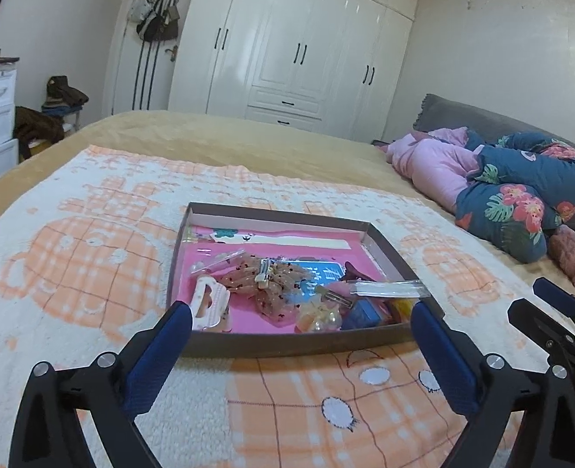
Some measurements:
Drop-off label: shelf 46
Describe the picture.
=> An open box of small assorted items sits on a bed with a patterned cover, with black gripper fingers in front and white wardrobes behind.
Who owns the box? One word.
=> Unknown
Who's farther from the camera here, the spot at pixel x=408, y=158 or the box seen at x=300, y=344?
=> The spot at pixel x=408, y=158 is further away.
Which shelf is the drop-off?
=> The drop-off is shelf 46.
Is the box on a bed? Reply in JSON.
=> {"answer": "yes"}
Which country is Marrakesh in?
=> Marrakesh is in Morocco.
